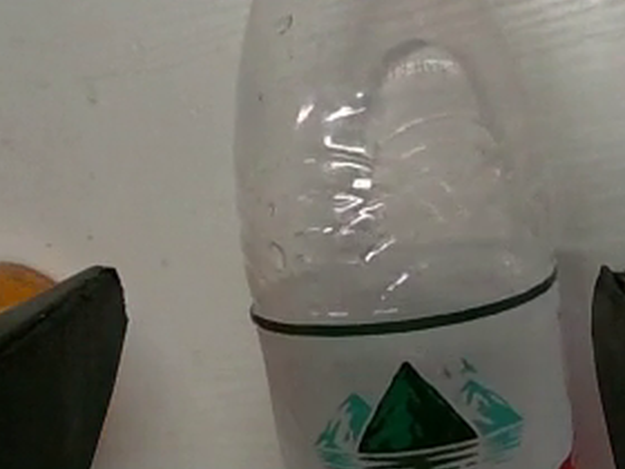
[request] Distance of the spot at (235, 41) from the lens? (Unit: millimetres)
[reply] 222
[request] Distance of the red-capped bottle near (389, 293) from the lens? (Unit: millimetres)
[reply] 156
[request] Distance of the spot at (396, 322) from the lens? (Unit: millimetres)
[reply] 156
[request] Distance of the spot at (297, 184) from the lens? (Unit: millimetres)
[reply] 162
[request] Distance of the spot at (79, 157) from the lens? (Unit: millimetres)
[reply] 246
